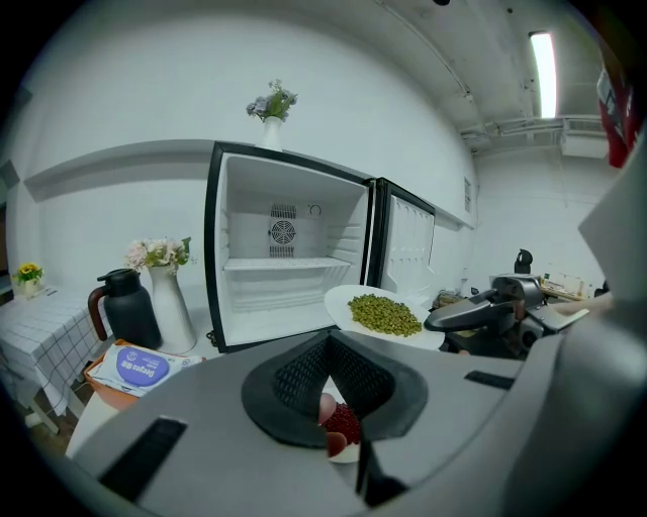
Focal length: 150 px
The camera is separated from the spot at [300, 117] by 0.657 m.
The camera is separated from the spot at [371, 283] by 0.439 m.
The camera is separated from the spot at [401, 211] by 0.465 m.
